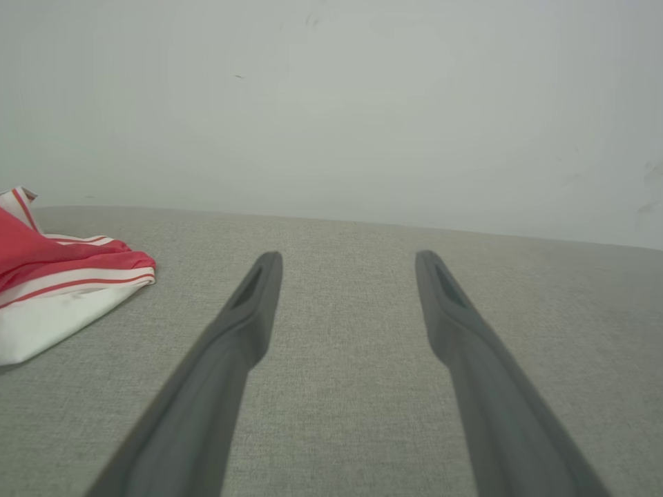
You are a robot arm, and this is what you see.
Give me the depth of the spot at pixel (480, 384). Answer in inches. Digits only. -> 2.5
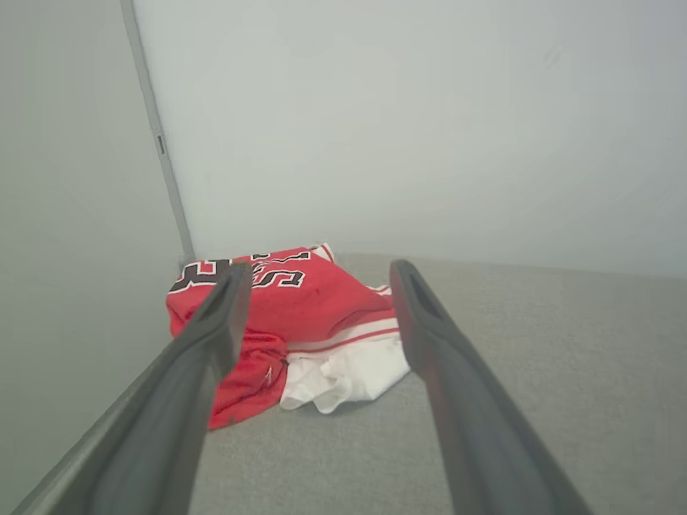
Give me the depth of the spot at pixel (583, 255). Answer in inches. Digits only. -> 23.5
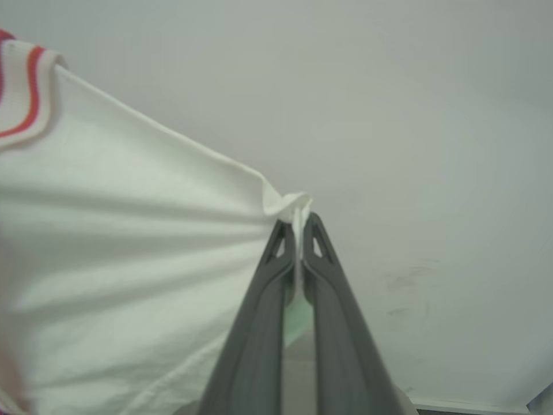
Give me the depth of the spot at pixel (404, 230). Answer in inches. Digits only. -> 18.3
